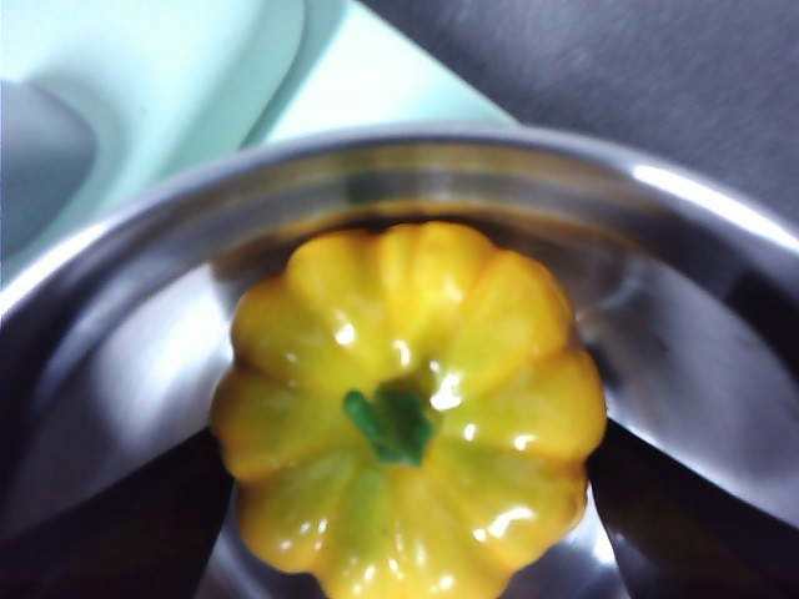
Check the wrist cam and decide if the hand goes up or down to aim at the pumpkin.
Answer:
up
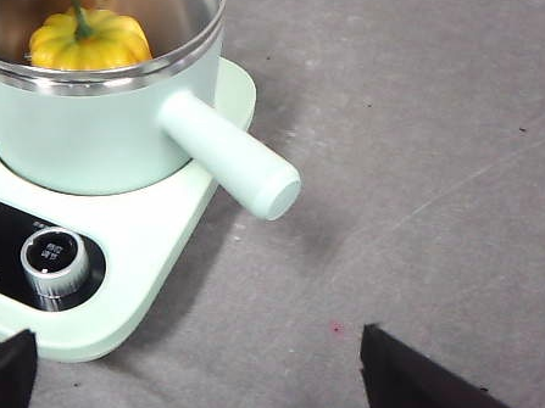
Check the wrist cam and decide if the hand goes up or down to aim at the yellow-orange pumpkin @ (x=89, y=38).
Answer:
up
